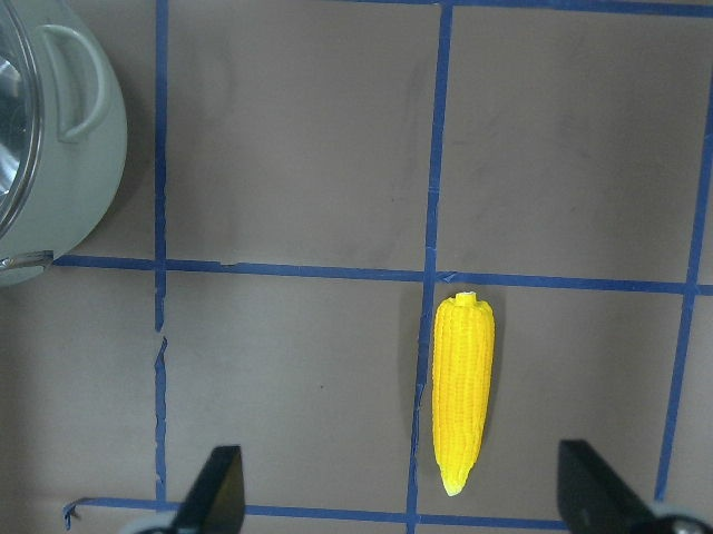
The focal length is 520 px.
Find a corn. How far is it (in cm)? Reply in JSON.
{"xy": [464, 336], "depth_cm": 42.7}
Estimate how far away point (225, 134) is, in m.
0.449
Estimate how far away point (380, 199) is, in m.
0.455
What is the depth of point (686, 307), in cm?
46.5
